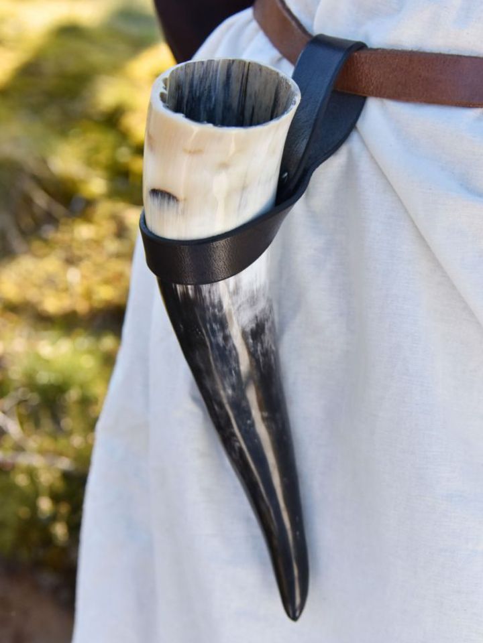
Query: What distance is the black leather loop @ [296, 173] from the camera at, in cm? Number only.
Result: 60.1
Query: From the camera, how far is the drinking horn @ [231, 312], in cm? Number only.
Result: 62.3
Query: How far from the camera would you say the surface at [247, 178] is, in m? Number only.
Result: 0.559
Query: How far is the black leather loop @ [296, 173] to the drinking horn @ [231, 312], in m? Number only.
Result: 0.085
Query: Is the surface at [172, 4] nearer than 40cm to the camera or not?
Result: No.
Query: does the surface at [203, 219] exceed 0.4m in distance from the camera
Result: Yes.
